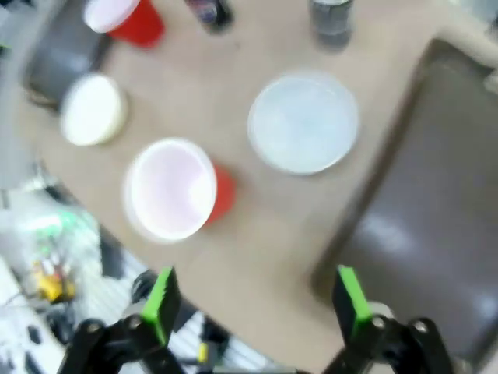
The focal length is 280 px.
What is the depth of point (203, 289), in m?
0.369
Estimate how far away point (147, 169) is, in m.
0.267
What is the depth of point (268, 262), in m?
0.344
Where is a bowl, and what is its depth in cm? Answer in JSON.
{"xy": [303, 122], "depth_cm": 32.9}
